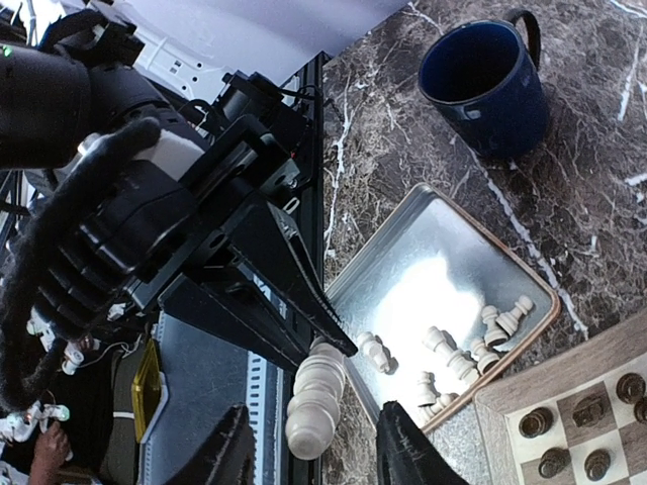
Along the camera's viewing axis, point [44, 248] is 4.9 cm out.
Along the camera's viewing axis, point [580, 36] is 21.8 cm out.
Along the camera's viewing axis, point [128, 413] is 71.0 cm out.
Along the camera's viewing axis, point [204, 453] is 6.6 cm out.
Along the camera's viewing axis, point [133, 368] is 78.1 cm out.
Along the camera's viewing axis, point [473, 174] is 27.5 cm out.
